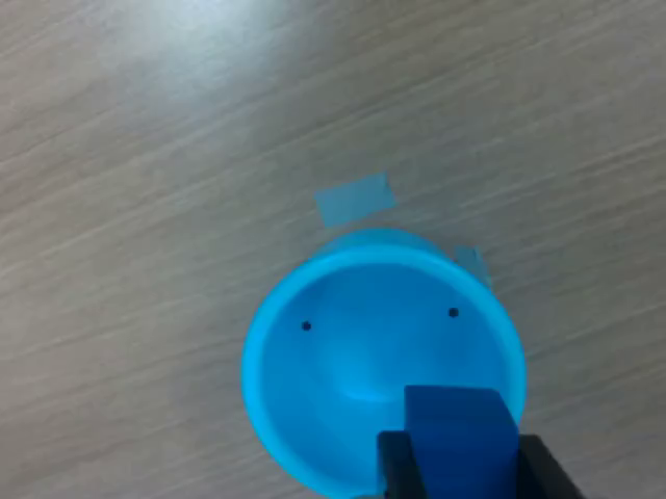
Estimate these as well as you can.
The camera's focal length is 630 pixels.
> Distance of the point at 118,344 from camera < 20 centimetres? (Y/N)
N.
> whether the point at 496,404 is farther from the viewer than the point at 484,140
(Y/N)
N.
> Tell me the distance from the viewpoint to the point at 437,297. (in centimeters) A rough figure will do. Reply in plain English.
Estimated at 28 centimetres.
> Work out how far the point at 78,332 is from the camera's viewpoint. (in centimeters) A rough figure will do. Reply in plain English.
It's about 31 centimetres away.
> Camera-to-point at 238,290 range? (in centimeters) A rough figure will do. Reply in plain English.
Roughly 30 centimetres.
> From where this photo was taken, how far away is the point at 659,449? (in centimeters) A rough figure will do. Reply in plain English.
30 centimetres.
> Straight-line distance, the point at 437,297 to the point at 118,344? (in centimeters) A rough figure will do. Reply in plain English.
roughly 15 centimetres
